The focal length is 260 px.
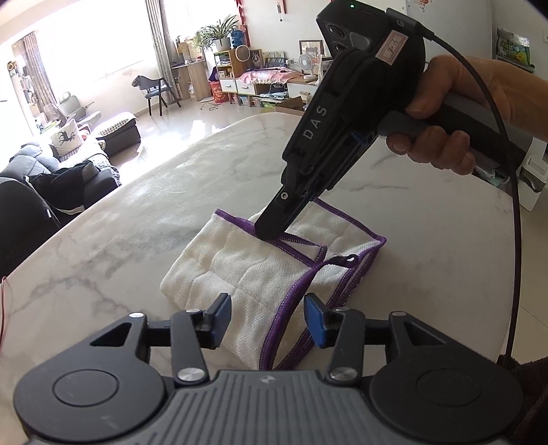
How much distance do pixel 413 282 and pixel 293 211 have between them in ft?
0.444

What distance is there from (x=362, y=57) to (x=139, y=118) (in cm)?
479.1

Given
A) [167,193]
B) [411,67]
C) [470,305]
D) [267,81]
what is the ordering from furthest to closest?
1. [267,81]
2. [167,193]
3. [470,305]
4. [411,67]

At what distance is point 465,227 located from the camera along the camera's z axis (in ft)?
0.816

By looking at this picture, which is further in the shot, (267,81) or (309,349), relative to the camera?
(267,81)

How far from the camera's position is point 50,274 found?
28.5cm

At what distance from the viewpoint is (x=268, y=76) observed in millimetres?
2537

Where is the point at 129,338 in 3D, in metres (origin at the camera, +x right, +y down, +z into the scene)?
(-0.047, 0.038, 0.069)

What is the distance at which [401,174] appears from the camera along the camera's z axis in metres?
0.338

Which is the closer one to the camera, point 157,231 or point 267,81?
point 157,231

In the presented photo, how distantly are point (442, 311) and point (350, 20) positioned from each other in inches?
9.58

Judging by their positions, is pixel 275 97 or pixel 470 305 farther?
pixel 275 97

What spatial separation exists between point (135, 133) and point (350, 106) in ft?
10.954

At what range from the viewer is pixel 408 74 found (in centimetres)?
13.4

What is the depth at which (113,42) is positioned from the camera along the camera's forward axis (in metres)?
3.074

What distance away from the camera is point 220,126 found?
2760 mm

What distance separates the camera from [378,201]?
0.302 metres

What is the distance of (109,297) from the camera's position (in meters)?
0.244

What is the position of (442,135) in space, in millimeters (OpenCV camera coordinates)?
(110, -59, 138)

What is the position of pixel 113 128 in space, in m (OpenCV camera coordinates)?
(-1.908, -1.161, 2.530)

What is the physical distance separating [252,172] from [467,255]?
314 millimetres

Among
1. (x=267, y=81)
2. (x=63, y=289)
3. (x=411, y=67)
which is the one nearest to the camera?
(x=411, y=67)

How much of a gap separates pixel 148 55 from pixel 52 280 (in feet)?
16.372
